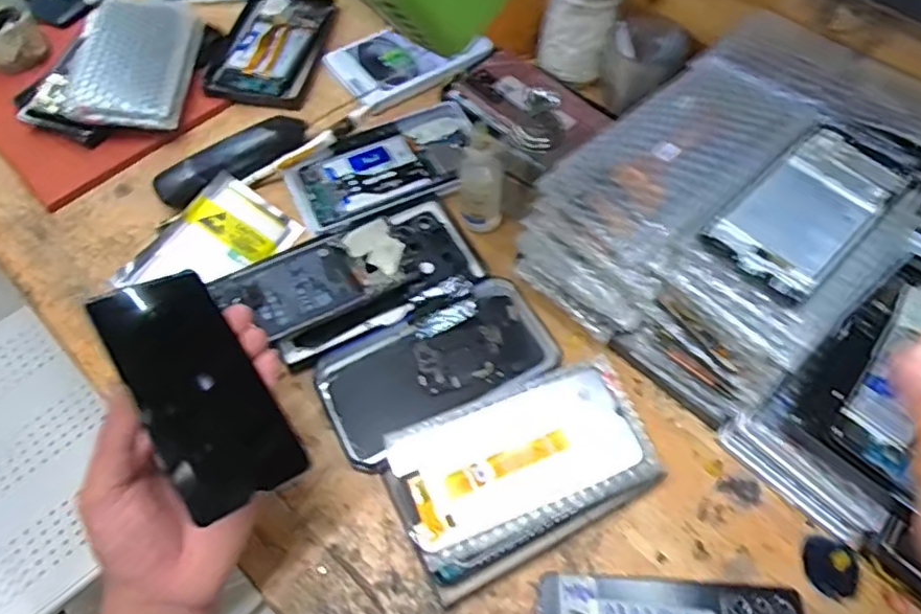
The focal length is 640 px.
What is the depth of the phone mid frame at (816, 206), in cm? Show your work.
Edge pixels: (859, 148), (743, 276)
Physical size ≈ 11.4 cm
Apparent size = √((859 - 743)² + (276 - 148)²) = 173 px
Distance = focal length · physical size / apparent size = 640 · 11.4 / 173 = 42.2 cm
